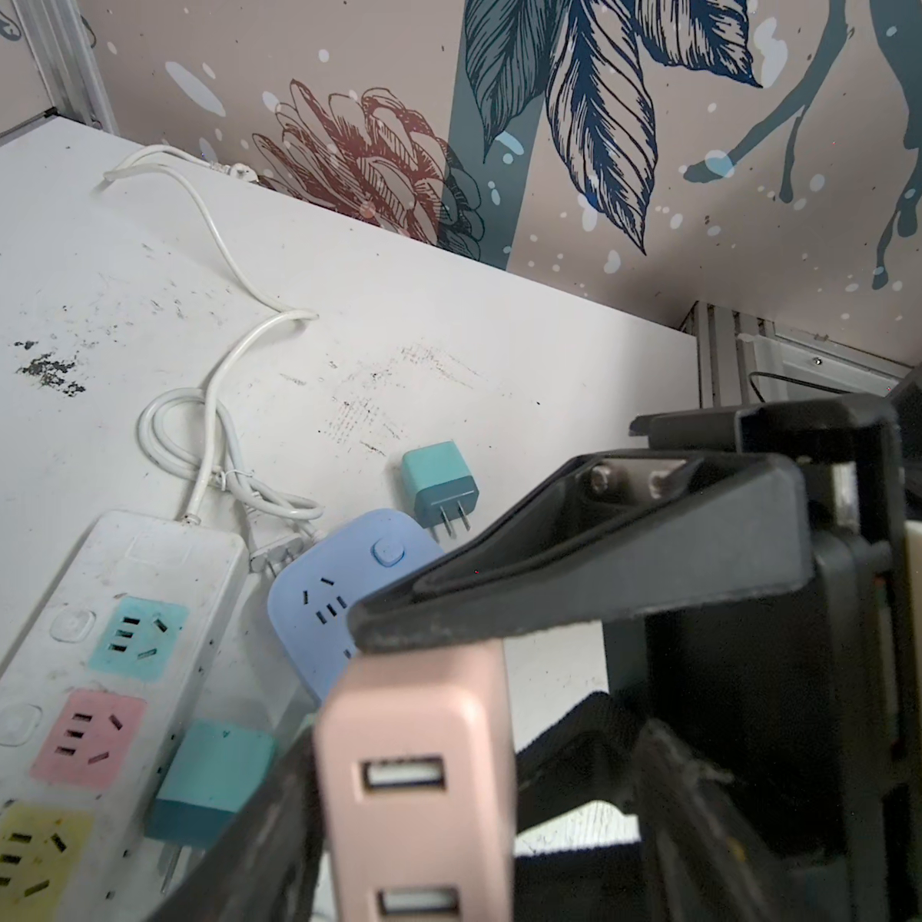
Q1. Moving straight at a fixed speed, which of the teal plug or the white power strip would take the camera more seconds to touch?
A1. the teal plug

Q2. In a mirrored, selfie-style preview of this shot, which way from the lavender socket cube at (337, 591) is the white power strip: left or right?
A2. right

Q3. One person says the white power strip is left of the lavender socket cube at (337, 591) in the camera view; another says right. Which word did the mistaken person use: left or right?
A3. right

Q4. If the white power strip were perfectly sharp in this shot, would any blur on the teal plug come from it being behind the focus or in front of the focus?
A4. behind the focus

